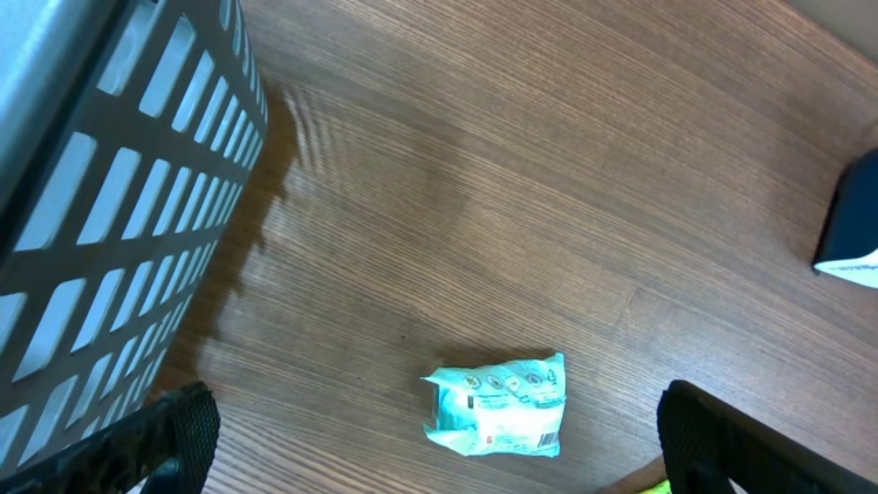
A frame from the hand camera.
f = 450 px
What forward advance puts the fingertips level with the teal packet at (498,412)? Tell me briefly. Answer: Close to 15.8 cm.
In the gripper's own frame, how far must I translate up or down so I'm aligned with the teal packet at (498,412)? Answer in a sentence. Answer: It's 16.8 cm down in the gripper's frame.
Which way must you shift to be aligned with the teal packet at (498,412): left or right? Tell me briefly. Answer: Right, that's it.
